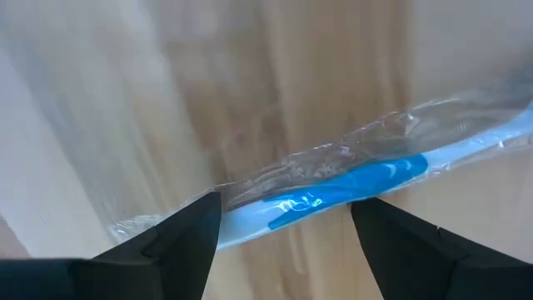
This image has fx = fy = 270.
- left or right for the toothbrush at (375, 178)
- right
